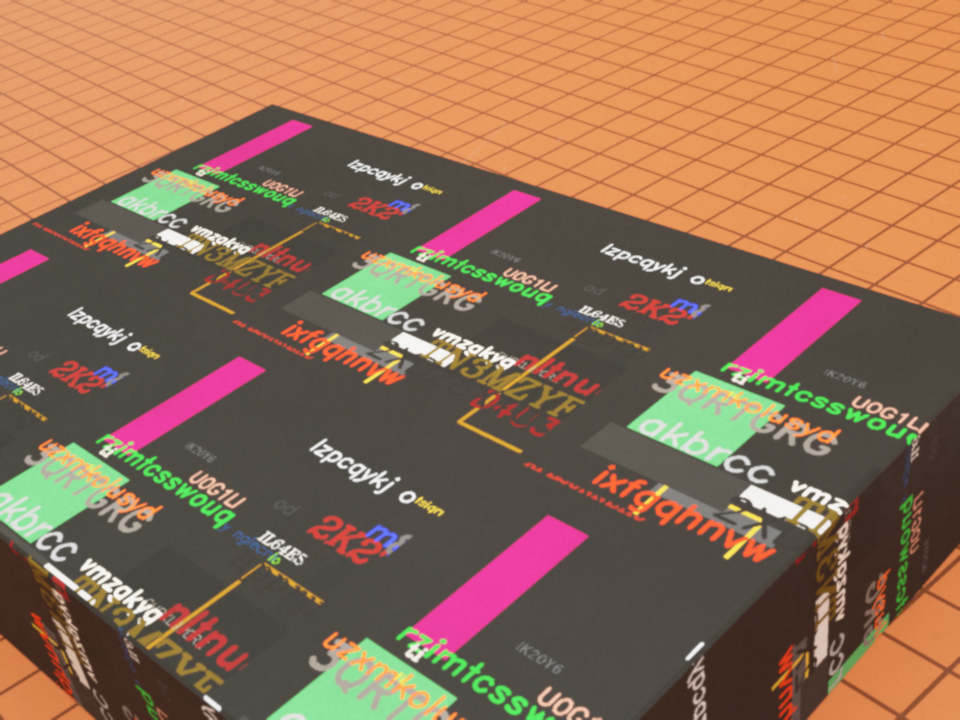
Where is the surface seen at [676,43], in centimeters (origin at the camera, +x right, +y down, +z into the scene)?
(9.2, -14.9, 62.0)

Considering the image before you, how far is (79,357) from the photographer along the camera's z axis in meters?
0.35

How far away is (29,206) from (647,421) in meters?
0.36

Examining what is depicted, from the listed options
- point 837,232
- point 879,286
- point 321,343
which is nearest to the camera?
point 321,343

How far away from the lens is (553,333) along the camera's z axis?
0.33 metres

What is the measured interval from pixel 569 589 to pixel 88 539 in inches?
4.22

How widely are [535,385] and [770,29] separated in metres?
0.37

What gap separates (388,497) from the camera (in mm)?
286

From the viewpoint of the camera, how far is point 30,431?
0.32 m

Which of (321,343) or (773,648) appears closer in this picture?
(773,648)

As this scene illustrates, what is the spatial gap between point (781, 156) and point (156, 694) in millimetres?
340

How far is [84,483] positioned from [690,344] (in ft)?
0.48

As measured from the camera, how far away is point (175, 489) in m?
0.30

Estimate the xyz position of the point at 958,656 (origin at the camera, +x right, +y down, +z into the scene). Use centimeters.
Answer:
(10.8, 6.7, 29.8)

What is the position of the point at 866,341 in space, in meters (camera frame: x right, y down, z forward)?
(0.091, -0.004, 0.312)

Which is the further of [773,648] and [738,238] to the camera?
[738,238]

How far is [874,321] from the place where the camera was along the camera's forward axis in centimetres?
31.8

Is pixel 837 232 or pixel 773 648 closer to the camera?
pixel 773 648

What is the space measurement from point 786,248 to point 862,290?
4.97 inches

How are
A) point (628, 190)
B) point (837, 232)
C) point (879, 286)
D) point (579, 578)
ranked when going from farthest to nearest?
point (628, 190), point (837, 232), point (879, 286), point (579, 578)

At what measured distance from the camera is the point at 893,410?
0.29 m

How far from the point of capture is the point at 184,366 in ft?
1.11

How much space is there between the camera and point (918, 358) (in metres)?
0.30
